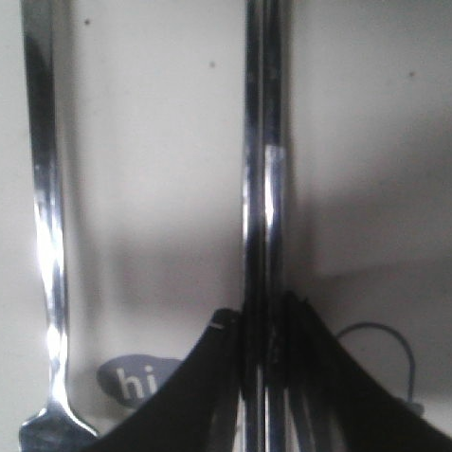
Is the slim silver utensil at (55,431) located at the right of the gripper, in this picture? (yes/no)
No
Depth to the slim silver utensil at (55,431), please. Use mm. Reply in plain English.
Somewhere near 124 mm.
